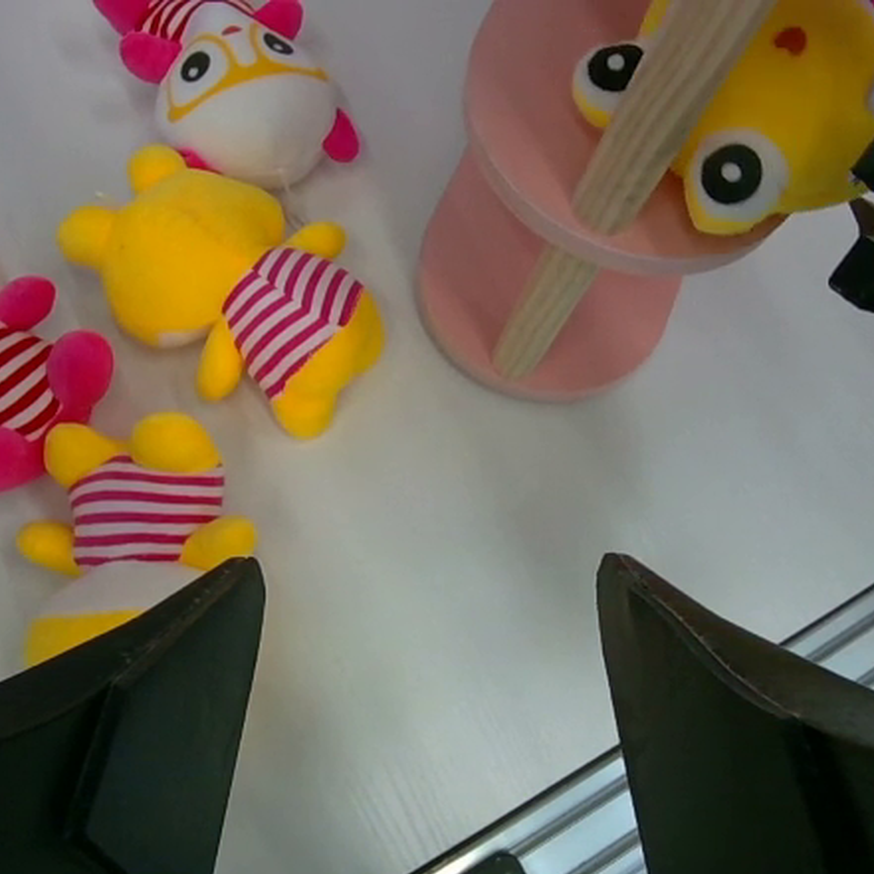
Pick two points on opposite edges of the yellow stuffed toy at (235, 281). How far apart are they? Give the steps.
Actual size ~ 16.7 cm
Opposite edges: (135, 196), (351, 379)
Size in pixels = sqrt((351 - 135)**2 + (379 - 196)**2) = 283 px
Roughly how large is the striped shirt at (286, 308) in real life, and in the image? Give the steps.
Actual size ~ 7.7 cm
Opposite edges: (242, 355), (331, 262)
Size in pixels = sqrt((331 - 242)**2 + (355 - 262)**2) = 129 px
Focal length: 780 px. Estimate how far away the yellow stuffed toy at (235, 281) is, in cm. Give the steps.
Distance from the camera = focal length * actual size / size in pixels = 780 * 16.7 / 283 = 46.0 cm
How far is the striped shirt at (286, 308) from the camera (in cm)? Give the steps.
Distance from the camera = focal length * actual size / size in pixels = 780 * 7.7 / 129 = 46.6 cm
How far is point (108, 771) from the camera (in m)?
0.08
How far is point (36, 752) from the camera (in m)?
0.07
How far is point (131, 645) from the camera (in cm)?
9.8
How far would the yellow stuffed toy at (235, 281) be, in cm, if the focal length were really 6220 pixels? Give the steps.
Distance from the camera = focal length * actual size / size in pixels = 6220 * 16.7 / 283 = 367.0 cm
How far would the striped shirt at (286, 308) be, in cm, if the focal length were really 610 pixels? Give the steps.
Distance from the camera = focal length * actual size / size in pixels = 610 * 7.7 / 129 = 36.4 cm
